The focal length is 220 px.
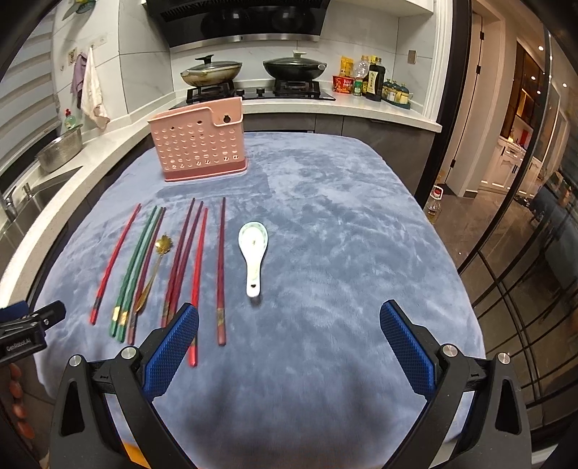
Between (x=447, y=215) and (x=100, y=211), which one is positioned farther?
(x=447, y=215)

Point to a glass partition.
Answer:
(505, 252)

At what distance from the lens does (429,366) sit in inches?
2.36

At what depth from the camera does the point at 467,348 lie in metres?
0.176

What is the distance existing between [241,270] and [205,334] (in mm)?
90

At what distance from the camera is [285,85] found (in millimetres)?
911

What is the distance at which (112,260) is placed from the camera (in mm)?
256

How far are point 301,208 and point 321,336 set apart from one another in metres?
0.196

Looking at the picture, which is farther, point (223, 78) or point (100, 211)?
point (223, 78)

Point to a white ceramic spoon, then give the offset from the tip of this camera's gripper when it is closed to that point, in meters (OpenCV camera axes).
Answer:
(253, 256), offset (-0.045, -0.020, 0.138)

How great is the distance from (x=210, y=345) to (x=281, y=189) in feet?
0.879

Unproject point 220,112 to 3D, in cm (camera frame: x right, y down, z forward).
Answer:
(-14.1, -26.4, 38.3)

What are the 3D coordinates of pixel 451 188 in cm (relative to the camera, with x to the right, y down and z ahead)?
(179.5, -60.5, 196.5)

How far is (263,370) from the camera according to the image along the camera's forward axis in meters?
0.181

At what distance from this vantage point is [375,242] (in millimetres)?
290

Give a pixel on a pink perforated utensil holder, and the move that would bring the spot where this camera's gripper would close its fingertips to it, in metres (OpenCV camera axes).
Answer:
(198, 140), offset (-0.173, -0.228, 0.236)

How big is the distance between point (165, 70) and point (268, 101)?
81.2 cm

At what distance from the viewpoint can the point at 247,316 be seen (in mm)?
220

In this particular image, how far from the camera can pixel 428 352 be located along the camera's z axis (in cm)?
6.5

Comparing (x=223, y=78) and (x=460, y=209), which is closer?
(x=223, y=78)
